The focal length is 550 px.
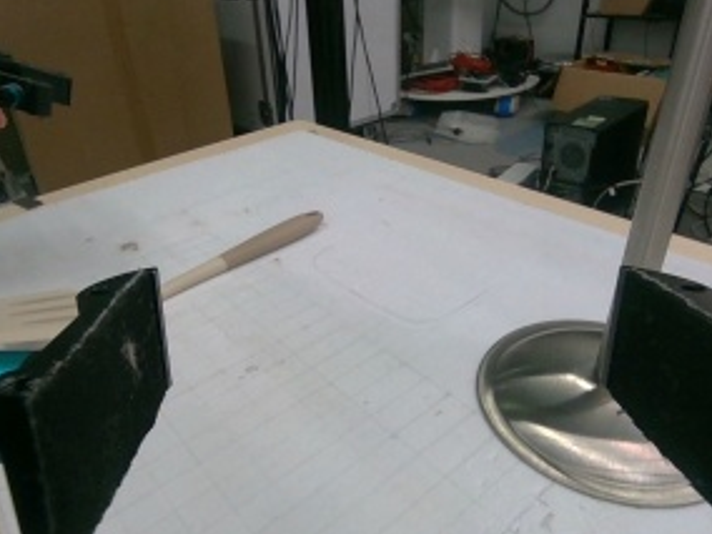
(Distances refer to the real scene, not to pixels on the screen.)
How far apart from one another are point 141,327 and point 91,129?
2.17m

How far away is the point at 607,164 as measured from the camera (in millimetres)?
1813

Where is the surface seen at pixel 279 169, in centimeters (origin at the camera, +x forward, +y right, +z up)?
(69.1, -9.8, 12.4)

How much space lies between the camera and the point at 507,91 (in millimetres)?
3057

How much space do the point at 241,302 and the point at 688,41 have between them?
0.33 meters

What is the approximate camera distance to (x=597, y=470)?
0.28 meters

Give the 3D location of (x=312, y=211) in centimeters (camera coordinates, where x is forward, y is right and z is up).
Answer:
(53.7, -4.4, 5.4)

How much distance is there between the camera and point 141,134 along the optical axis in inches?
81.93

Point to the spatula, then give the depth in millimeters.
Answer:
[264,241], 498 millimeters

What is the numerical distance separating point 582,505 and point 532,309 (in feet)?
0.54

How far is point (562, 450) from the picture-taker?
295 millimetres

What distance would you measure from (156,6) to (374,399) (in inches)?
79.92

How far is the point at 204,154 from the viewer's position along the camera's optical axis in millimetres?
759

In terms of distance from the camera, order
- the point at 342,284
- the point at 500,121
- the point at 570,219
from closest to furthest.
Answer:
1. the point at 342,284
2. the point at 570,219
3. the point at 500,121

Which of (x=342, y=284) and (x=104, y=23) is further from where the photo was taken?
(x=104, y=23)

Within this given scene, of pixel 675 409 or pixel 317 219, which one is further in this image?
pixel 317 219

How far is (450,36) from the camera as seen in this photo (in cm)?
321.8

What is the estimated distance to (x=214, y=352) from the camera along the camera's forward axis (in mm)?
383
